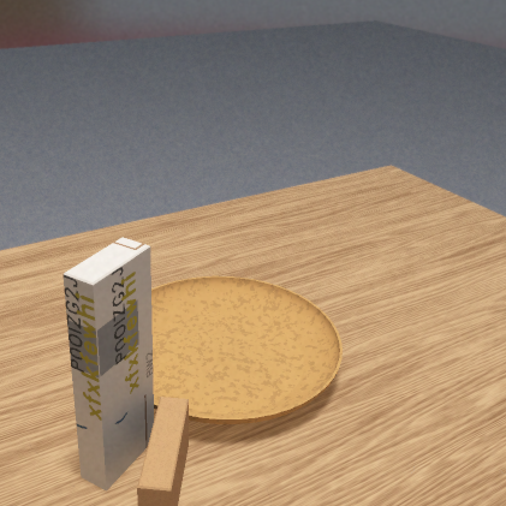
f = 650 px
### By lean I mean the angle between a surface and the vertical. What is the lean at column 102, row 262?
90°

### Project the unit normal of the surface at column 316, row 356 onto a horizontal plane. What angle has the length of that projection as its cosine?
63°

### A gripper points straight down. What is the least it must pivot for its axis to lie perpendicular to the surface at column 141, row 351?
90°

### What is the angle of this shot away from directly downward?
61°

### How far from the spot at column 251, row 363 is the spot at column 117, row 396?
5.3 inches

